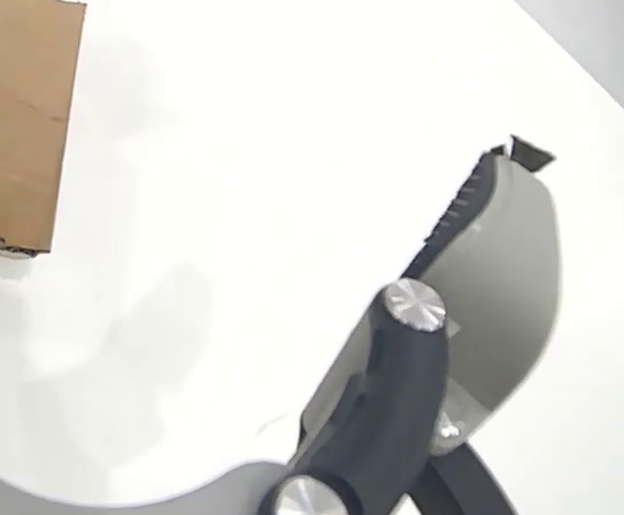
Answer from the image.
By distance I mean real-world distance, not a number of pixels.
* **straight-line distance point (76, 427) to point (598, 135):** 36.1 centimeters.
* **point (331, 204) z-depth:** 29.6 centimeters.
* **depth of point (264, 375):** 27.3 centimeters.
